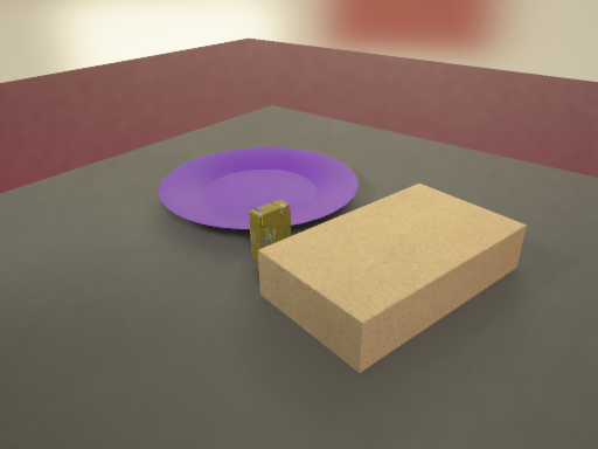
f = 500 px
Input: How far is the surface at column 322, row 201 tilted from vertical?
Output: 75°
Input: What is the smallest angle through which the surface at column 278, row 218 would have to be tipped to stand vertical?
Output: 0°
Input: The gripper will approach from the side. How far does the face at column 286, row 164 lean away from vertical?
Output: 73°
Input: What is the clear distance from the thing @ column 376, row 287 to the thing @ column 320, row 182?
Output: 5.0cm
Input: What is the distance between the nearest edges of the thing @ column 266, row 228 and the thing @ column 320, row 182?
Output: 0.6cm
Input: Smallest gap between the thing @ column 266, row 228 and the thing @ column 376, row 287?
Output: 4.0cm
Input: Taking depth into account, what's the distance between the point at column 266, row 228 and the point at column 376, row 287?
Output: 14.0cm
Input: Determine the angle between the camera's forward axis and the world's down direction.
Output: 61°
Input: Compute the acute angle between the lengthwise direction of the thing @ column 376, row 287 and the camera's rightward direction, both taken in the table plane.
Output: 39°
